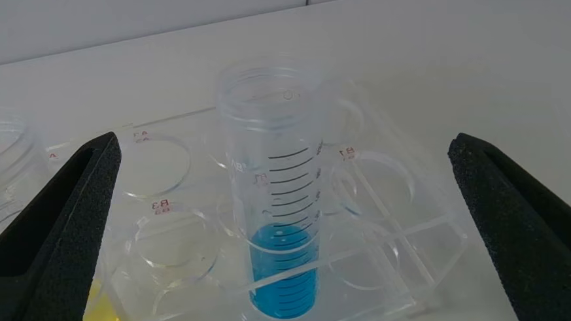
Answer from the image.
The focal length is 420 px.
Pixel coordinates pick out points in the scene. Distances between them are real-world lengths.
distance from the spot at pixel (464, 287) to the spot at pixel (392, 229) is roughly 0.042 meters
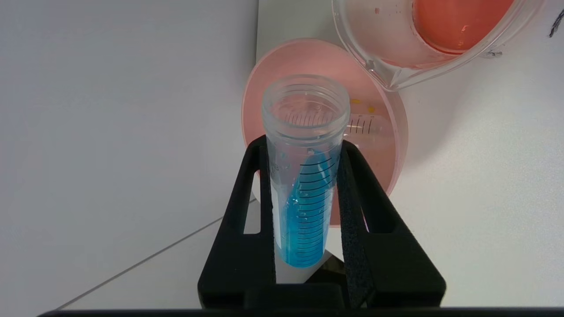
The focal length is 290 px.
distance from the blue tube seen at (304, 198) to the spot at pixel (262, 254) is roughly 0.050 meters
